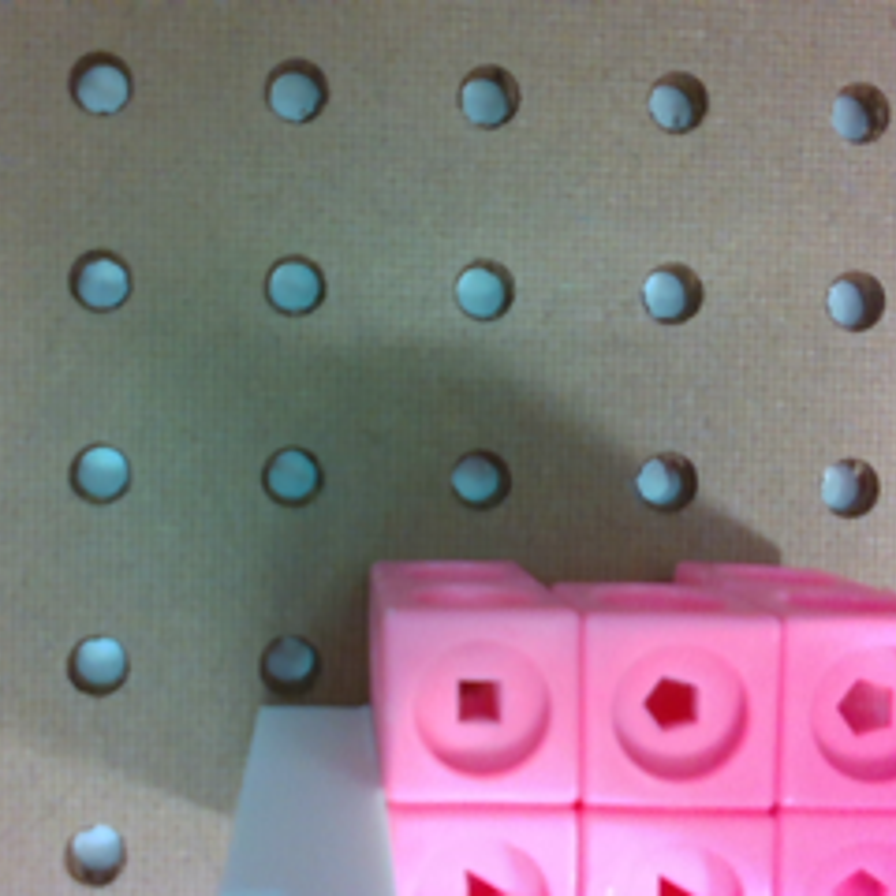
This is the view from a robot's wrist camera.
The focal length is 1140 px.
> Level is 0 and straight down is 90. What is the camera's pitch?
82 deg.
